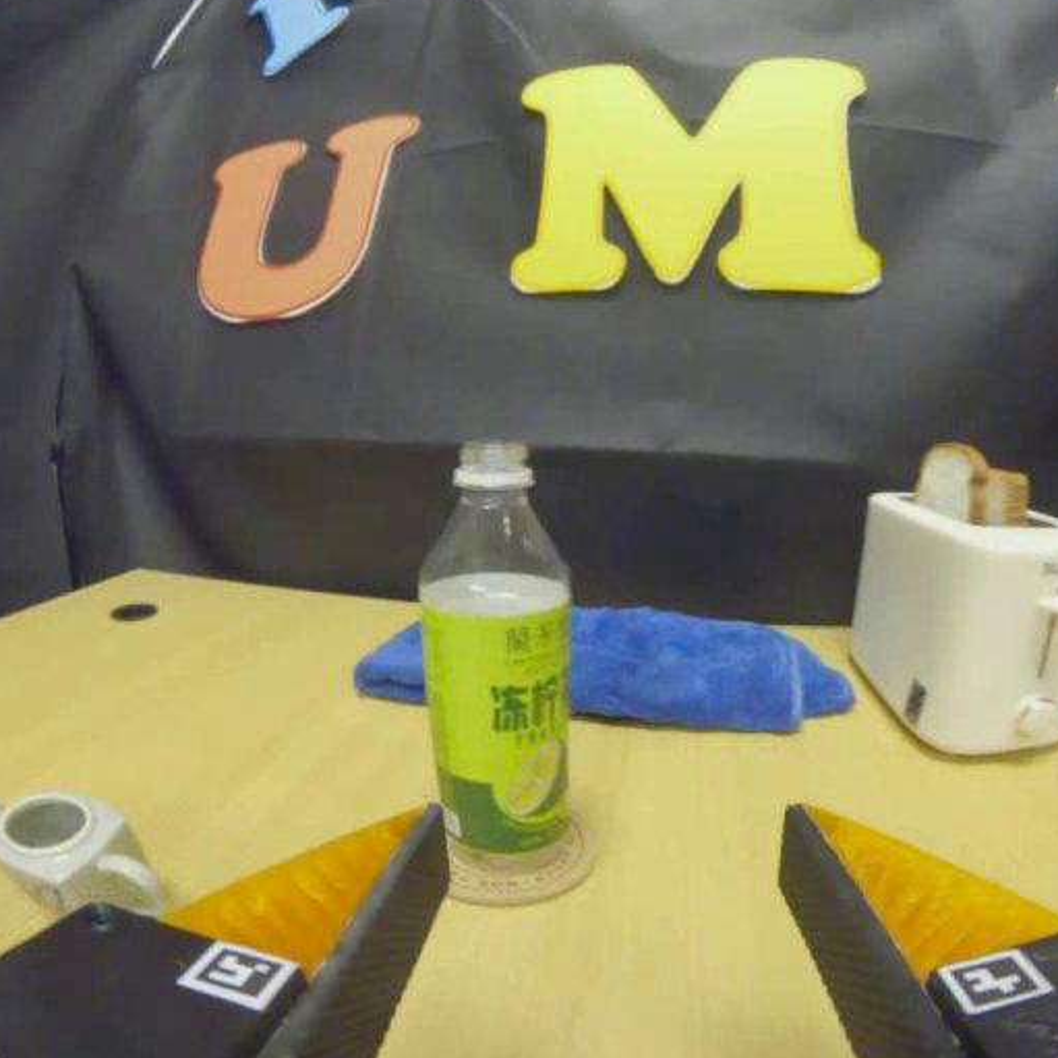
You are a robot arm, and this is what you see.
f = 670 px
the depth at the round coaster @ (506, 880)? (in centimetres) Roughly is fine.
26
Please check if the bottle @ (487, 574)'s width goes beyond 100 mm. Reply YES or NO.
NO
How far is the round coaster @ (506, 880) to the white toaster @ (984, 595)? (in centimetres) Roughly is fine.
31
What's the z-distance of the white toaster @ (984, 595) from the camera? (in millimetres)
348
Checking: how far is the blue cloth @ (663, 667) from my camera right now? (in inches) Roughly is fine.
18
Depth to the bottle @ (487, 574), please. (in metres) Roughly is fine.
0.25
